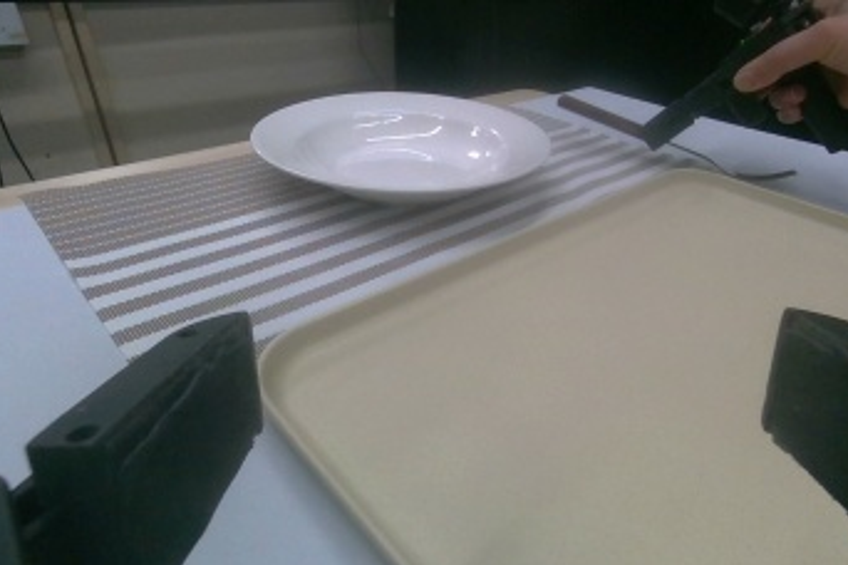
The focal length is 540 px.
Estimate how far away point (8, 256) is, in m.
0.291
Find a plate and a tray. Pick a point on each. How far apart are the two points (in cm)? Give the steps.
Plate: at (402, 137), depth: about 45.0 cm
Tray: at (623, 345), depth: about 25.2 cm
Gap across the image: about 19.9 cm
Depth gap = 45.0 - 25.2 = 19.8 cm
Total distance = sqrt(gap across the image^2 + depth gap^2) = sqrt(19.9^2 + 19.8^2) = 28.1 cm
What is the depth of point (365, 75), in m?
1.745
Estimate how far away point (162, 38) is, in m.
1.310
